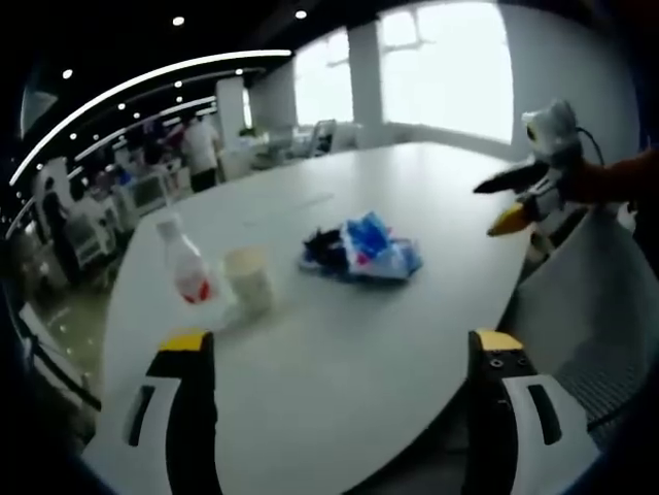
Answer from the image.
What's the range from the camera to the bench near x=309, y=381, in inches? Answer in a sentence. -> In this image, the depth of the bench near x=309, y=381 is roughly 8.3 inches.
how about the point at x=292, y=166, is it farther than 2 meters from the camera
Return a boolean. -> false
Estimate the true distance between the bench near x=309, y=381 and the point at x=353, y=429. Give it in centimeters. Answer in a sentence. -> Taking depth into account, the bench near x=309, y=381 and the point at x=353, y=429 are 7.6 centimeters apart.
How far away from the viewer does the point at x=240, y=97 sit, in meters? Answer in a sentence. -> The distance from the camera to the point at x=240, y=97 is 4.182 meters.
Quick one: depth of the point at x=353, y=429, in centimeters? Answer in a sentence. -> The point at x=353, y=429 lies at roughly 15.9 centimeters from the camera.
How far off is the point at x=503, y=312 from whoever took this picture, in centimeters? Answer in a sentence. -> The distance from the camera to the point at x=503, y=312 is 25.1 centimeters.
